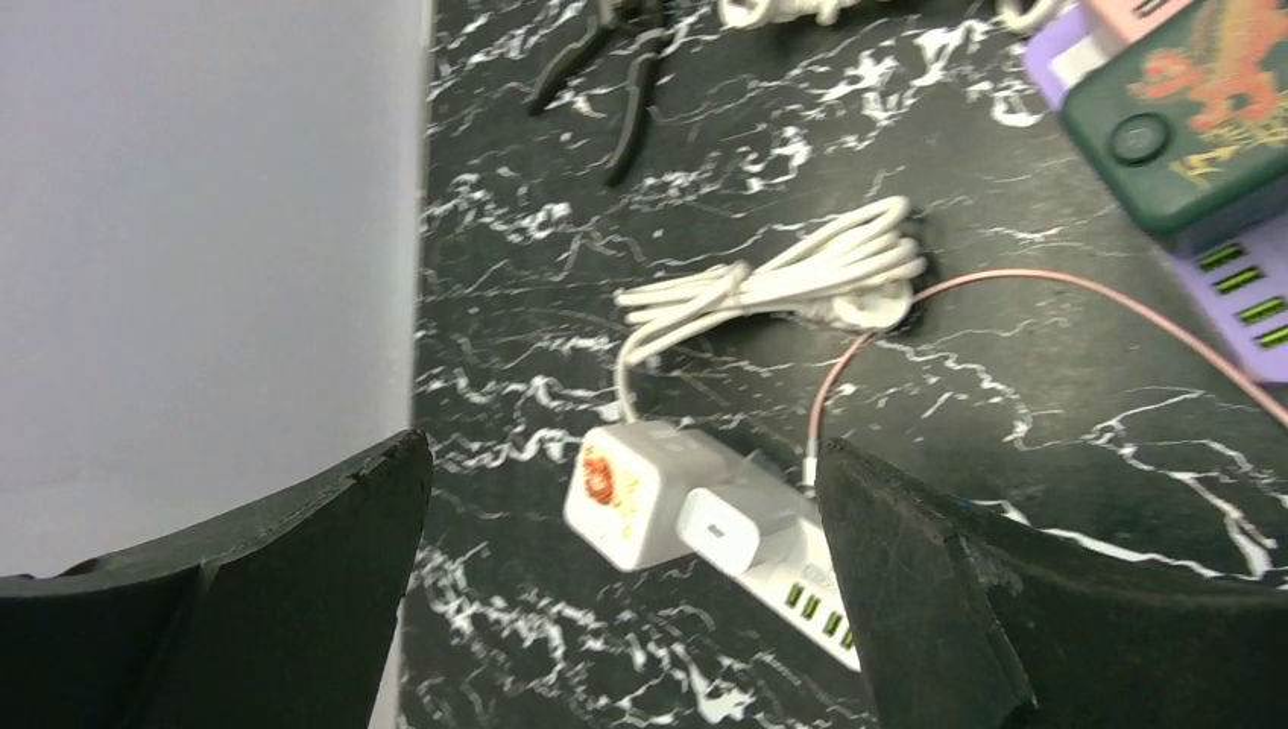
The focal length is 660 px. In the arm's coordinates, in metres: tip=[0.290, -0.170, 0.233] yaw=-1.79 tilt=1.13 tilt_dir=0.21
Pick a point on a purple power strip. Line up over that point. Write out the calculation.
Purple power strip: at (1067, 52)
Spot straight below the gripper: (923, 439)
Gap right in the image ~ 0.070 m
Gap up in the image ~ 0.153 m
Image right, in the arm's axes = (cos(yaw), sin(yaw)) = (cos(-1.79), sin(-1.79)) = (-0.217, -0.976)
Image up, in the arm's axes = (-sin(yaw), cos(yaw)) = (0.976, -0.217)
Move = gap right * image right + gap up * image up = 0.070 * (-0.217, -0.976) + 0.153 * (0.976, -0.217) = (0.134, -0.102) m
Goal = tip + move = (0.290, -0.170) + (0.134, -0.102) = (0.424, -0.272) m
Length of the move = sqrt(0.134**2 + (-0.102)**2) = 0.168 m
Lined up already (within 0.02 m)? 0.168 >= 0.02, so no
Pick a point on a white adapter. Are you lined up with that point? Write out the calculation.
White adapter: at (669, 497)
Spot straight below the gripper: (923, 439)
Gap right in the image ~ -0.089 m
Gap up in the image ~ -0.027 m
Image right, in the arm's axes = (cos(yaw), sin(yaw)) = (cos(-1.79), sin(-1.79)) = (-0.217, -0.976)
Image up, in the arm's axes = (-sin(yaw), cos(yaw)) = (0.976, -0.217)
Move = gap right * image right + gap up * image up = -0.089 * (-0.217, -0.976) + (-0.027) * (0.976, -0.217) = (-0.007, 0.093) m
Goal = tip + move = (0.290, -0.170) + (-0.007, 0.093) = (0.283, -0.077) m
Length of the move = sqrt((-0.007)**2 + 0.093**2) = 0.093 m
Lined up (within 0.02 m)? 0.093 >= 0.02, so no
